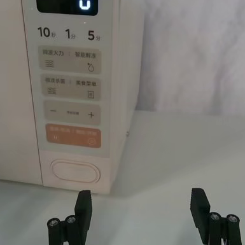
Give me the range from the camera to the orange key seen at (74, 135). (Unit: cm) 25.9 centimetres
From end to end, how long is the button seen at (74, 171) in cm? 5.6 centimetres
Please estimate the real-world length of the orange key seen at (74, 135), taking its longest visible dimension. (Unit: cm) 5.9 centimetres
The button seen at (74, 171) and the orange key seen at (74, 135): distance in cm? 4.7 centimetres
